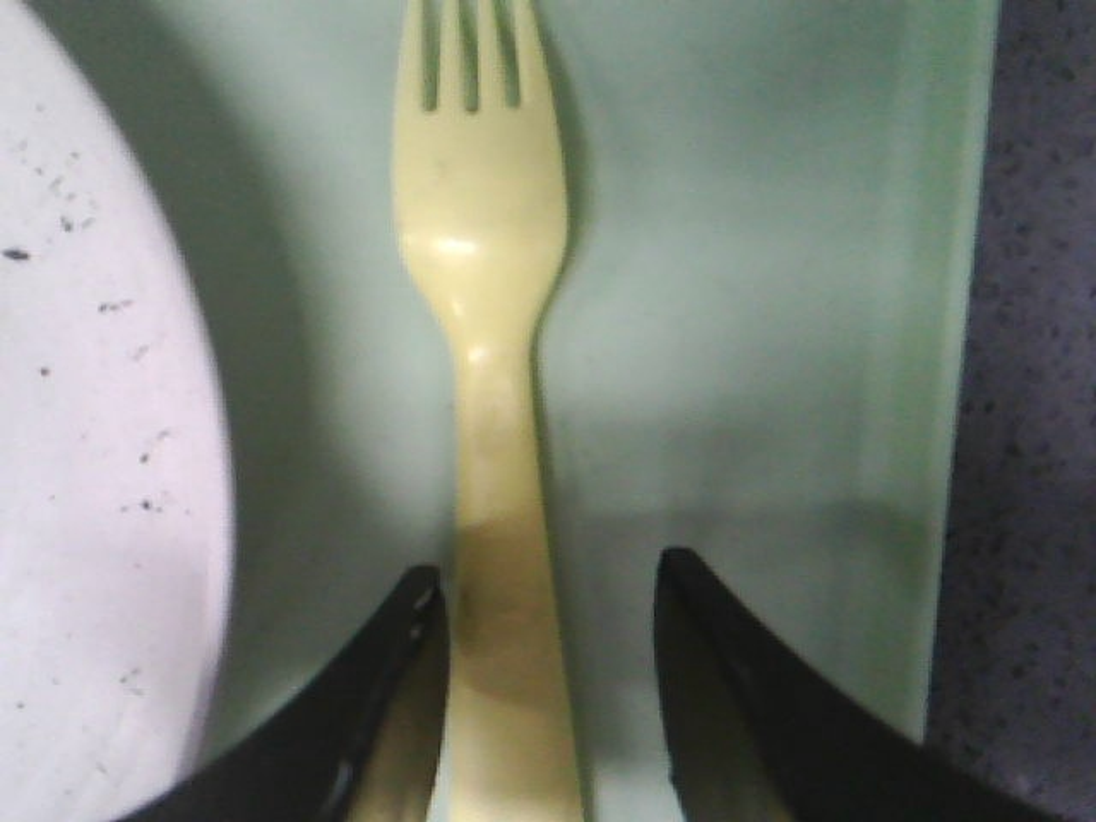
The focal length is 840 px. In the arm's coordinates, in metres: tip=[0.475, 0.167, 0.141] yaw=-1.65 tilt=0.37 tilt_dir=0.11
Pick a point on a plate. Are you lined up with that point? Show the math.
Plate: at (115, 500)
Spot straight below the gripper: (571, 593)
Offset right in the picture ≈ -0.069 m
Offset up in the picture ≈ 0.017 m
Picture right, in the arm's axes = (cos(yaw), sin(yaw)) = (cos(-1.65), sin(-1.65)) = (-0.079, -0.997)
Picture up, in the arm's axes = (-sin(yaw), cos(yaw)) = (0.997, -0.079)
Move = offset right × picture right + offset up × picture up = -0.069 × (-0.079, -0.997) + 0.017 × (0.997, -0.079) = (0.022, 0.067) m
Target = tip + move = (0.475, 0.167) + (0.022, 0.067) = (0.497, 0.234) m
Distance to move = √(0.022² + 0.067²) = 0.071 m
Lined up (within 0.02 m)? 0.071 ≥ 0.02, so no
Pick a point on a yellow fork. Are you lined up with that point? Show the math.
Yellow fork: at (476, 175)
Spot straight below the gripper: (571, 593)
Offset right in the picture ≈ -0.012 m
Offset up in the picture ≈ 0.063 m
Picture right, in the arm's axes = (cos(yaw), sin(yaw)) = (cos(-1.65), sin(-1.65)) = (-0.079, -0.997)
Picture up, in the arm's axes = (-sin(yaw), cos(yaw)) = (0.997, -0.079)
Move = offset right × picture right + offset up × picture up = -0.012 × (-0.079, -0.997) + 0.063 × (0.997, -0.079) = (0.064, 0.007) m
Target = tip + move = (0.475, 0.167) + (0.064, 0.007) = (0.539, 0.174) m
Distance to move = √(0.064² + 0.007²) = 0.064 m
Lined up (within 0.02 m)? 0.064 ≥ 0.02, so no
